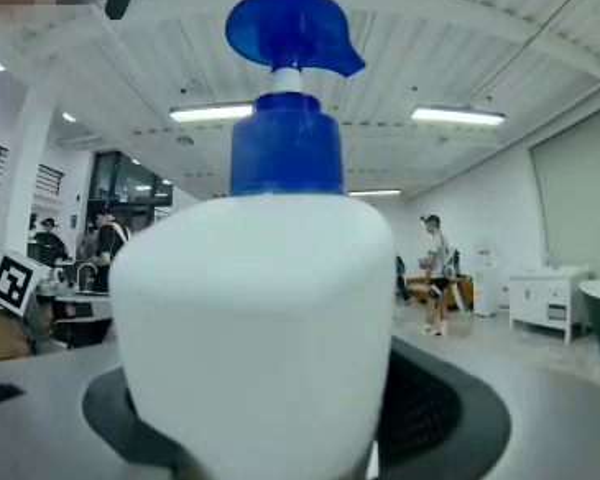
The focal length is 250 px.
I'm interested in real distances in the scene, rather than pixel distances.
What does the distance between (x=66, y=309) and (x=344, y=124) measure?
3263 millimetres

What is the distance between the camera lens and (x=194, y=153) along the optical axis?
12.067 feet

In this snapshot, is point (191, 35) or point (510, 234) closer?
point (191, 35)

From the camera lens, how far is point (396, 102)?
247.0 centimetres

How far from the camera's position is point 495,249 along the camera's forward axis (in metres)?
3.627

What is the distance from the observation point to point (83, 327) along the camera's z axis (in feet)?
0.914

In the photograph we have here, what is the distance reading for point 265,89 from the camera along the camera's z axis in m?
2.199

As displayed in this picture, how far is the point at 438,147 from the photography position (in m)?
3.668

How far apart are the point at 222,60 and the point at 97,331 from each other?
224.4 cm

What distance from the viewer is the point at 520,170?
9.739 feet

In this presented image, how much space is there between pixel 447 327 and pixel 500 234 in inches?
69.09

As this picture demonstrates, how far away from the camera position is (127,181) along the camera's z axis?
23.391ft

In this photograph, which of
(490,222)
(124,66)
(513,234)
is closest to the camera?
(124,66)

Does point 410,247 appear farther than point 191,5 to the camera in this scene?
Yes

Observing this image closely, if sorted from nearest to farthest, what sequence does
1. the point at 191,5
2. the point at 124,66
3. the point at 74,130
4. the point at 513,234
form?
the point at 191,5 < the point at 124,66 < the point at 513,234 < the point at 74,130

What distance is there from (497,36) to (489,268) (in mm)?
3469

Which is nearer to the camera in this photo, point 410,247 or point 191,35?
point 191,35

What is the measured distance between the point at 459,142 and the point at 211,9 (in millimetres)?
3384

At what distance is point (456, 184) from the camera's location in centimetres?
451.0

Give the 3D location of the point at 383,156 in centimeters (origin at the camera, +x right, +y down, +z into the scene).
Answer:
(150.3, -144.4, 412.6)

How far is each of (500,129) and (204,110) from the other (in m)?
4.028

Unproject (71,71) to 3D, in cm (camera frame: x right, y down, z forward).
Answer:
(-218.3, -152.2, 148.2)

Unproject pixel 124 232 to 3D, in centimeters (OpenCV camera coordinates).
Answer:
(-164.1, -2.8, 202.9)
